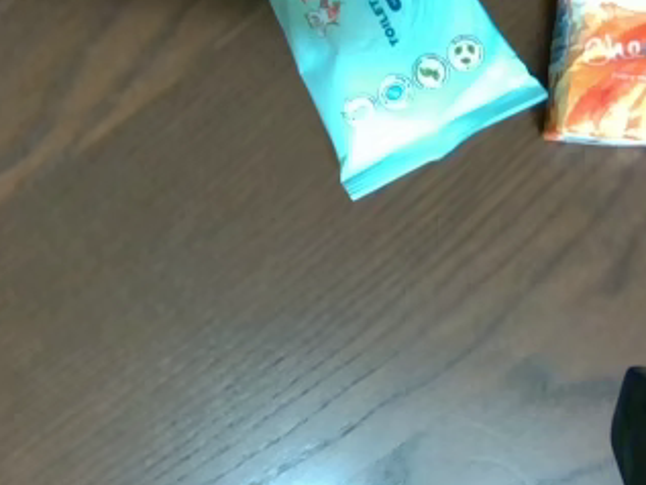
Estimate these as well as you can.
From the camera, how far is pixel (600, 249)? Measure in millimeters. Just the number.
279
Pixel (39, 280) is how far from the camera? Measure in millimeters. Just the number.
283
Pixel (141, 35): more than 650 millimetres from the lens or not?
No.
what is distance of pixel (168, 384) to the camera
Measure in millimeters. Just the number.
285
How far away does pixel (640, 117) sit from the point where this was shot? Measure in millimeters. Just the number.
246
